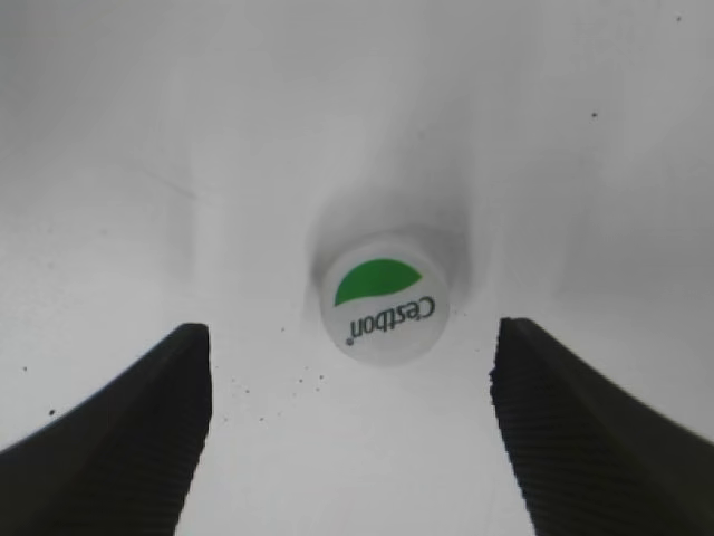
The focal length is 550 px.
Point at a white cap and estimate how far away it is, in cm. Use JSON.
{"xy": [385, 302], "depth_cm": 12.4}
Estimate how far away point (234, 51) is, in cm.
12.9
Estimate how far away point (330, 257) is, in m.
0.137
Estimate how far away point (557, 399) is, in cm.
9.0
